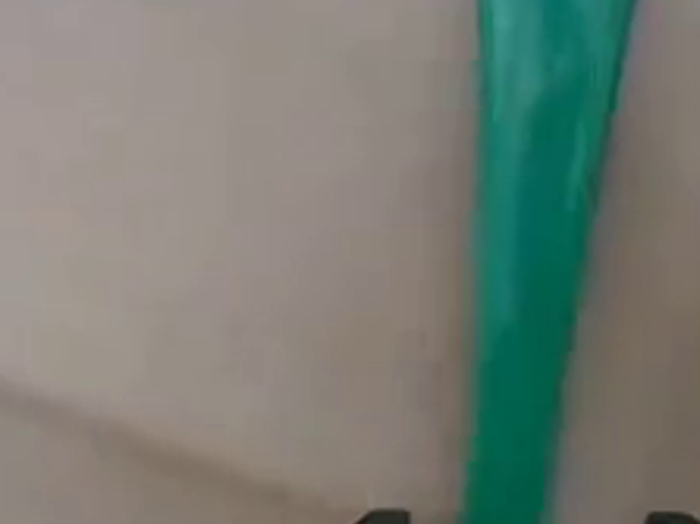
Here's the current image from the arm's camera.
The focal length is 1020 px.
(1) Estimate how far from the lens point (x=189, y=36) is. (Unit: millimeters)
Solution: 118
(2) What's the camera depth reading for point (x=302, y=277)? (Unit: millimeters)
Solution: 116
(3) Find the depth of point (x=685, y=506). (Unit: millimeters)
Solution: 110
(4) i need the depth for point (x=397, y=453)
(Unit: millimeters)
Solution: 115
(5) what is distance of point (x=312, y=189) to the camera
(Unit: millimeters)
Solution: 116
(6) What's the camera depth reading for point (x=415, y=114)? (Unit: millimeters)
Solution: 114
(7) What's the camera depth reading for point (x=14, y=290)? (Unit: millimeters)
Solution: 122
